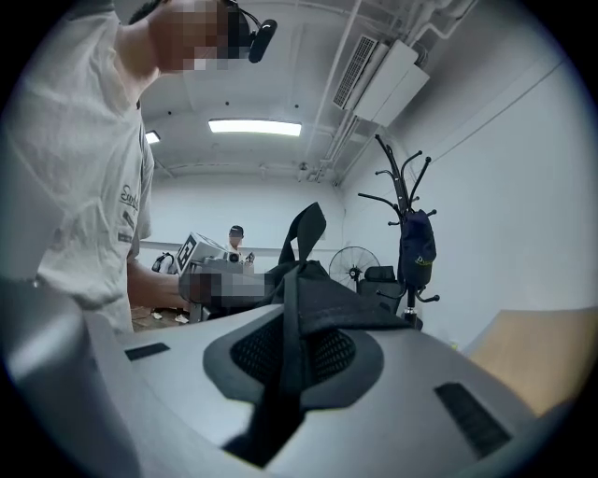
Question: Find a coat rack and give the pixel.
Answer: (404,200)

